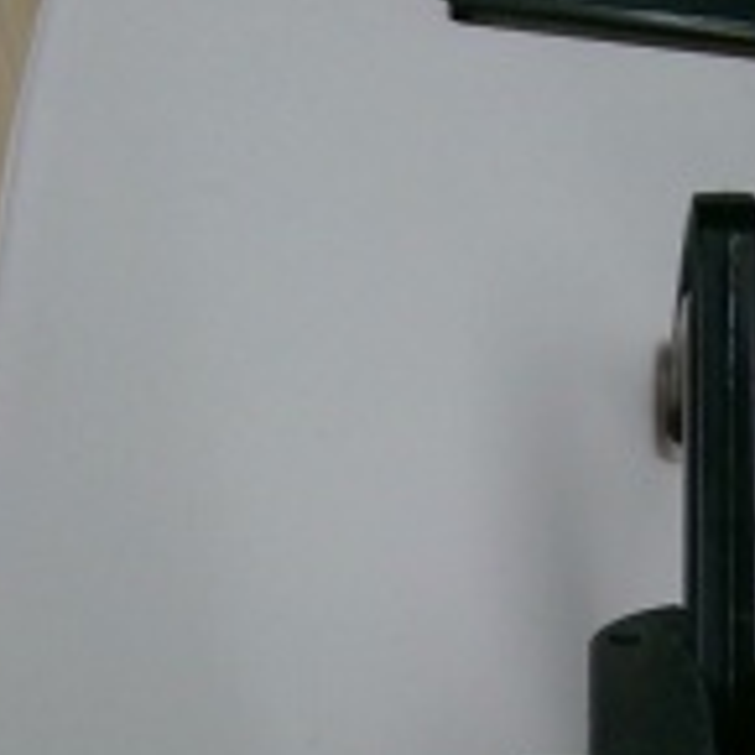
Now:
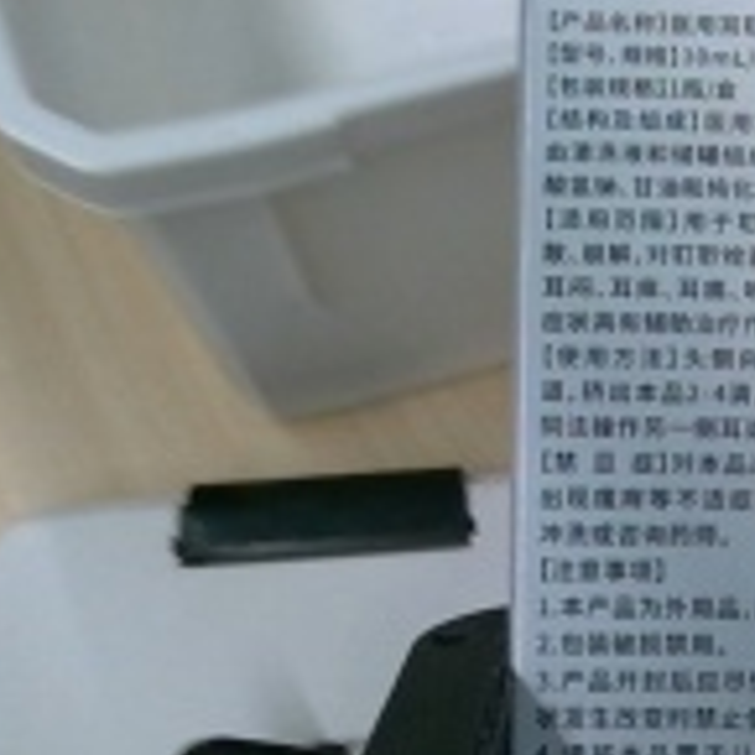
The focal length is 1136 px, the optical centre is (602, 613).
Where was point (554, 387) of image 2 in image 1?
moved
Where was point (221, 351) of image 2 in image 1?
hidden
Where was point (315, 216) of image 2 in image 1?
out of view
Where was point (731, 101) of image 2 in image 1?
out of view
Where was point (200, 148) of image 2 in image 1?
out of view
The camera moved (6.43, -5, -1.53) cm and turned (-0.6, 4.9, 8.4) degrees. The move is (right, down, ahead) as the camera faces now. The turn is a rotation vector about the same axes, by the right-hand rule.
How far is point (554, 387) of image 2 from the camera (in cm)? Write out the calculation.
In image 1: it moved, so can't triangulate
Depth by eye: about 8.9 cm
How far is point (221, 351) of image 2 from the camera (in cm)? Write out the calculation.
In image 1: hidden, so can't triangulate
Depth by eye: about 25.6 cm
